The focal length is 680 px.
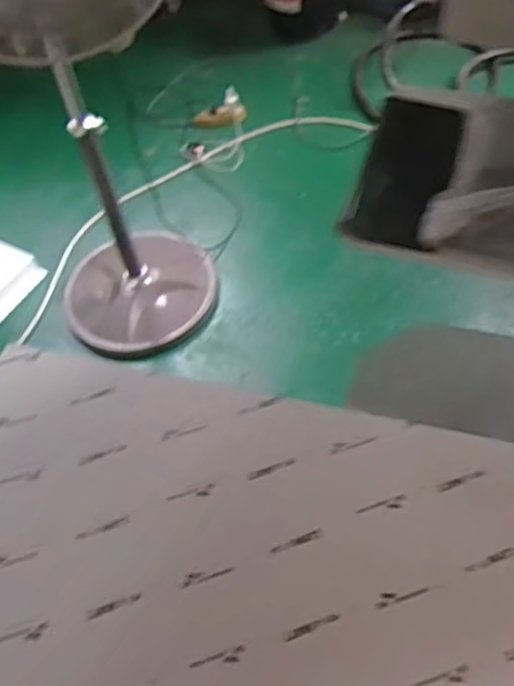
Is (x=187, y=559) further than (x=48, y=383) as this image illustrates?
No

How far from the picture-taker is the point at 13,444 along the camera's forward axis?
1.915ft

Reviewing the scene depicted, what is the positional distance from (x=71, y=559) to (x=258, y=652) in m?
0.16

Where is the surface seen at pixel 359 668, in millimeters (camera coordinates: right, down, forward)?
(71, 222, 474)

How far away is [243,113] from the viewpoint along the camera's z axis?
2326 mm

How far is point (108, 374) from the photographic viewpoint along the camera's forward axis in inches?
24.61

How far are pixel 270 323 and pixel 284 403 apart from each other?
1240mm

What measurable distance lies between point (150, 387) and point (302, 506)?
17.4 cm

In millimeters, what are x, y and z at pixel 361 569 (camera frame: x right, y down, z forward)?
(78, 168, 511)

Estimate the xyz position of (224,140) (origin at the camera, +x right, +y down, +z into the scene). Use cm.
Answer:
(-11.0, -70.1, 229.3)

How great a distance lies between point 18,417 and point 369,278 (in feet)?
4.51

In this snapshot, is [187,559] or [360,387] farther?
[360,387]

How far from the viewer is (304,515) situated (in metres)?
0.54

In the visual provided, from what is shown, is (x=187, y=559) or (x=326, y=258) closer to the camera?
(x=187, y=559)

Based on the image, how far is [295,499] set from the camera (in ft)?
1.79

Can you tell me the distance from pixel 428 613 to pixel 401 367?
227 millimetres

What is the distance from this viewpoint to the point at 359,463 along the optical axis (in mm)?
560

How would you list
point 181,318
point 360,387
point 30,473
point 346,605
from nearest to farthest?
point 346,605 → point 30,473 → point 360,387 → point 181,318

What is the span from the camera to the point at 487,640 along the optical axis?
1.565 ft

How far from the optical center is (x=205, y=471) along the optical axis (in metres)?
0.56

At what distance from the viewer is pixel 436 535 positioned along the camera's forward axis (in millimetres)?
522

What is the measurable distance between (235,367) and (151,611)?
1.29 metres

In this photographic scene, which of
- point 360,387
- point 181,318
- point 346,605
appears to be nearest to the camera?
point 346,605
